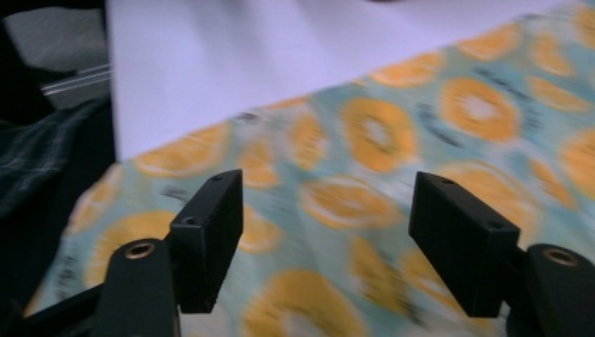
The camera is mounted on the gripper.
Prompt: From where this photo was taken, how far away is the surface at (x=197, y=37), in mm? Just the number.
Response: 235

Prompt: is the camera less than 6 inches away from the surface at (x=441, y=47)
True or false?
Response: False

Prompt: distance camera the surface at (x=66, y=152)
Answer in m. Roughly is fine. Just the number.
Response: 0.24

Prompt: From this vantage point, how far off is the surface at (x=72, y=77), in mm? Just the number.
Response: 1010

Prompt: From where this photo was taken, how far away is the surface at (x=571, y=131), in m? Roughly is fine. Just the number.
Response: 0.16

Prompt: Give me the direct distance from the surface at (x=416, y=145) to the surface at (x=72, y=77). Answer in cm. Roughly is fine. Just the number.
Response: 121

